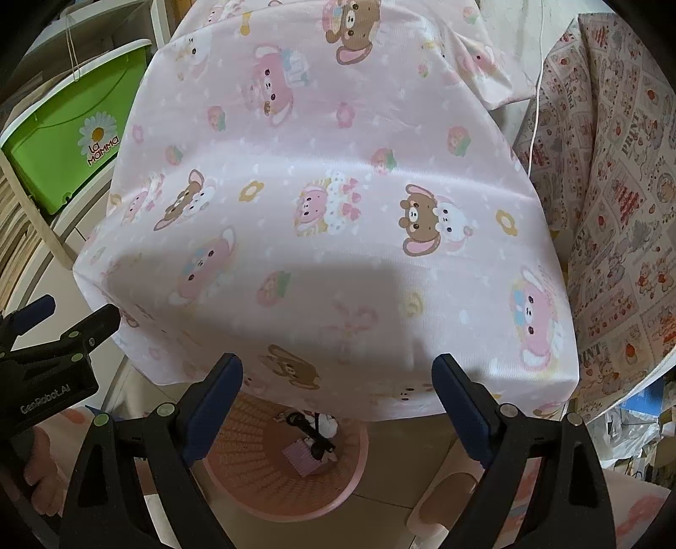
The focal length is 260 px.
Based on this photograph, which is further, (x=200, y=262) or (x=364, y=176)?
(x=364, y=176)

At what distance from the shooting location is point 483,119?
0.181m

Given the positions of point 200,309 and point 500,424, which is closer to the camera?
point 500,424

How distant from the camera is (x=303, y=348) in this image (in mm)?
160

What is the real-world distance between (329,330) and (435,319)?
0.070 m

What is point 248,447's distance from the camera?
39.7 cm

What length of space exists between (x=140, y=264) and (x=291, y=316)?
0.584ft

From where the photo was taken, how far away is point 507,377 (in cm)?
13.5

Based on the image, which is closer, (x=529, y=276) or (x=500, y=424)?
(x=500, y=424)

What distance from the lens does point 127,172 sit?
256mm

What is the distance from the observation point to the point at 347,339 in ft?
0.517

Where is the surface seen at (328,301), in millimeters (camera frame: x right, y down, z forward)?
(-6, 11, 174)

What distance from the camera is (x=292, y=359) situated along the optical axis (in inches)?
6.85

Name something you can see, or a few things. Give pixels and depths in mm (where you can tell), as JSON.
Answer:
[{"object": "small pink box", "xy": [300, 456], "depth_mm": 438}, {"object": "pink mesh waste basket", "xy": [262, 486]}, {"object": "pink bear-print cloth", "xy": [321, 211], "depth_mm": 229}, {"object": "green lidded box", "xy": [72, 139]}, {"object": "strawberry-print cloth", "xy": [613, 203]}]

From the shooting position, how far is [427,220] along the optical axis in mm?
216

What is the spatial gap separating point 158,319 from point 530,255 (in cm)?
36.0

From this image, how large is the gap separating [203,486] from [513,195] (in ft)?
2.549

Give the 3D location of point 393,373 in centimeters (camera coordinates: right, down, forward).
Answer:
(3.6, 5.7, 15.5)
